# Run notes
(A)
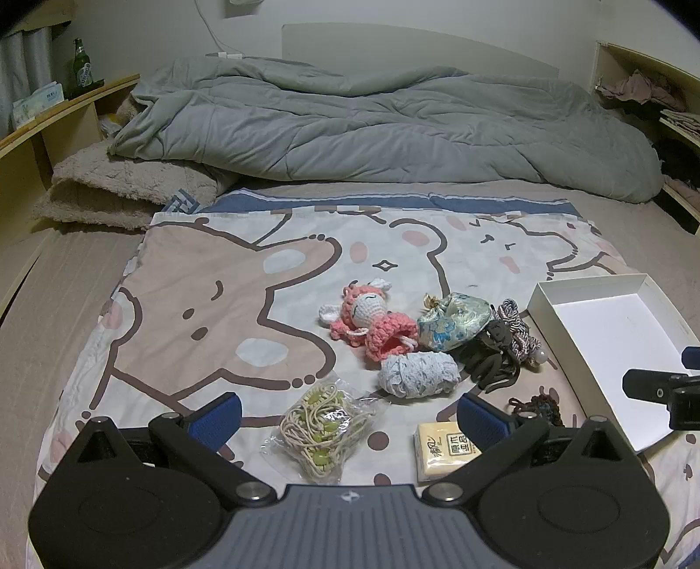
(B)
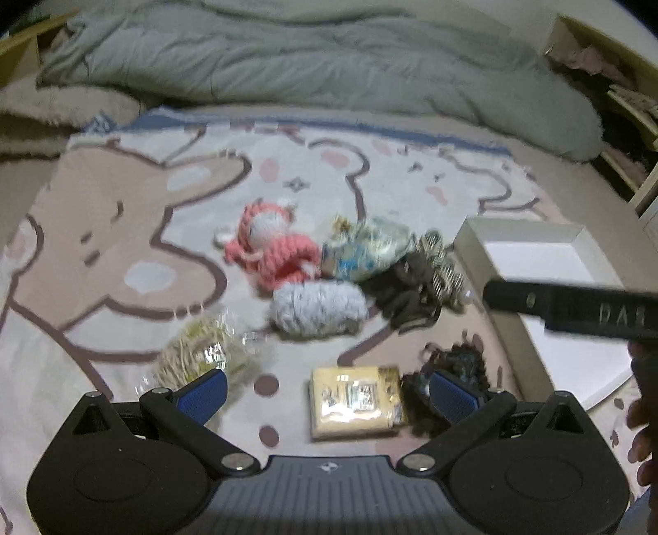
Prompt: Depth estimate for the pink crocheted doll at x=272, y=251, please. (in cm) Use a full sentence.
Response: The image puts the pink crocheted doll at x=272, y=251 at a depth of 26.7cm.

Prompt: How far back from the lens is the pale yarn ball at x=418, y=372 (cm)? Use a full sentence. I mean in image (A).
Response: The estimated depth of the pale yarn ball at x=418, y=372 from the camera is 31.4cm.

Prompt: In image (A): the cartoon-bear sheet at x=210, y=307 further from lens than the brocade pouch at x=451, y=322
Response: Yes.

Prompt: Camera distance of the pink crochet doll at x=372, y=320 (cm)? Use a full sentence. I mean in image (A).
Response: The camera sees the pink crochet doll at x=372, y=320 at a depth of 36.6cm.

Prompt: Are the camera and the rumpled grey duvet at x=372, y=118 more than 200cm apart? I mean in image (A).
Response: No.

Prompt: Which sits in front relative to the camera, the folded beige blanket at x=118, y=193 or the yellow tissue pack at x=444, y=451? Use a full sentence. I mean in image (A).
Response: When the folded beige blanket at x=118, y=193 and the yellow tissue pack at x=444, y=451 are compared by distance to the camera, the closer is the yellow tissue pack.

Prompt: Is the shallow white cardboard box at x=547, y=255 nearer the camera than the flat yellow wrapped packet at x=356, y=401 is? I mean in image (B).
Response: No.

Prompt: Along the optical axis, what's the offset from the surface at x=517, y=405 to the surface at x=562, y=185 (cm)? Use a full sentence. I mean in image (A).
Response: The depth offset of the surface at x=562, y=185 relative to the surface at x=517, y=405 is 45.4cm.

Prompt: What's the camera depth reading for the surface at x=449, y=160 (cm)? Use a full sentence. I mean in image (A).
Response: The range from the camera to the surface at x=449, y=160 is 70.8cm.

